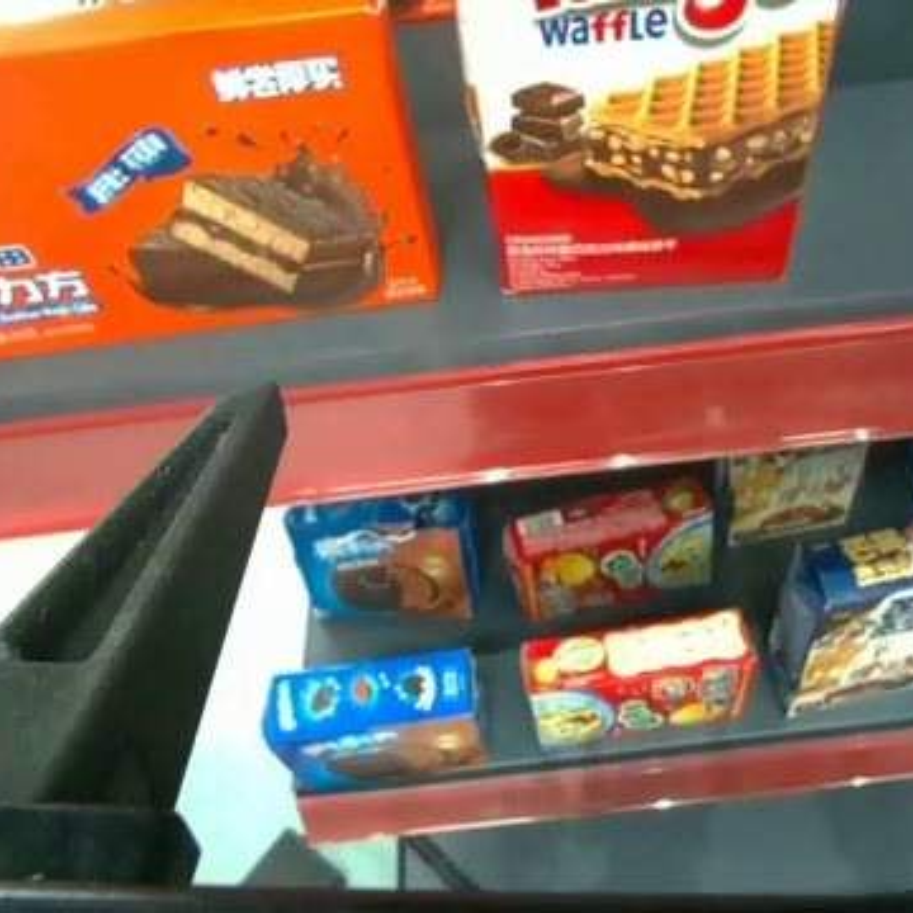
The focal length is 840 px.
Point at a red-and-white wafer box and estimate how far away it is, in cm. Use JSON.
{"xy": [642, 128], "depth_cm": 23.1}
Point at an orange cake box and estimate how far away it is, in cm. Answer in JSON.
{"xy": [107, 191], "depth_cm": 23.7}
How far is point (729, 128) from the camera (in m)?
0.23
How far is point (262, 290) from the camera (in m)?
0.27
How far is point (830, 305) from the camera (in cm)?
26.6
